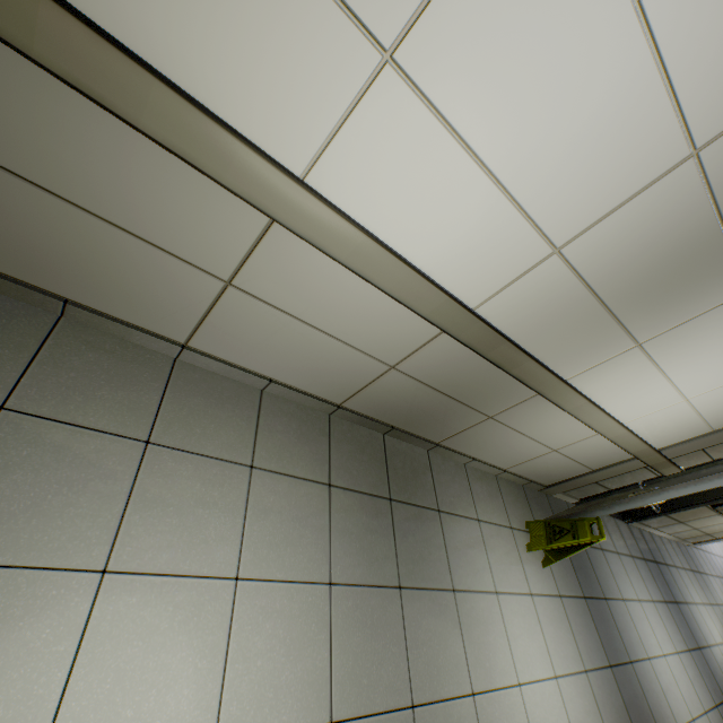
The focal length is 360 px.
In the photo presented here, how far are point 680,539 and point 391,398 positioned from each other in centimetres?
771

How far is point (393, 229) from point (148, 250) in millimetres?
965

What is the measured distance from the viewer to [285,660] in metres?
1.52

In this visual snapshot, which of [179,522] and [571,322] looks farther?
[571,322]

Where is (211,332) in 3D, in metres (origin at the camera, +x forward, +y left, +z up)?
(1.79, 0.74, 0.14)

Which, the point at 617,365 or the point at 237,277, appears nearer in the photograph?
the point at 237,277

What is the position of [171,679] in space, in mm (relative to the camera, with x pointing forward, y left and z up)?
(1256, 661, -1105)

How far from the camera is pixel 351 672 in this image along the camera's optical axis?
167 centimetres

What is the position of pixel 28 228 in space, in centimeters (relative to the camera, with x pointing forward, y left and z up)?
(132, 122, 49)

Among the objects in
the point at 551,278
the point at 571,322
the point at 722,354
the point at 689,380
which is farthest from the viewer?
the point at 689,380

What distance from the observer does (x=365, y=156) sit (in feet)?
3.93

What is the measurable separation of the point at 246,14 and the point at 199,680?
2.09 meters

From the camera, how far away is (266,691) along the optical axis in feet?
4.65

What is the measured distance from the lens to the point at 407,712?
175cm

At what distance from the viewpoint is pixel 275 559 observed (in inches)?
67.0

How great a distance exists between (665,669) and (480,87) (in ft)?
18.5

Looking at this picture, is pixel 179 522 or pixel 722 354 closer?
pixel 179 522

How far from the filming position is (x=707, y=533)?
6.48 meters

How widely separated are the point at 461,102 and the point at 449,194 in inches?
11.2

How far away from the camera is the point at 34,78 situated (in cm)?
99

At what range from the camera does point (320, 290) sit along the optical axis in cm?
163

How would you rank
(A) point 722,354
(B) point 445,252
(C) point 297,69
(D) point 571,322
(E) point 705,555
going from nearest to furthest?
(C) point 297,69
(B) point 445,252
(D) point 571,322
(A) point 722,354
(E) point 705,555

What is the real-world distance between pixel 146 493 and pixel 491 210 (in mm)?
1785
